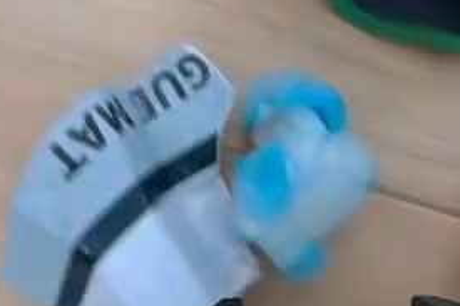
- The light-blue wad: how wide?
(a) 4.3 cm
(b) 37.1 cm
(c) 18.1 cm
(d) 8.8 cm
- (a) 4.3 cm
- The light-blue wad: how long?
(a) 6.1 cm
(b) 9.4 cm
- (a) 6.1 cm
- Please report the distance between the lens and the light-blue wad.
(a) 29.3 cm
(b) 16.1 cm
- (b) 16.1 cm
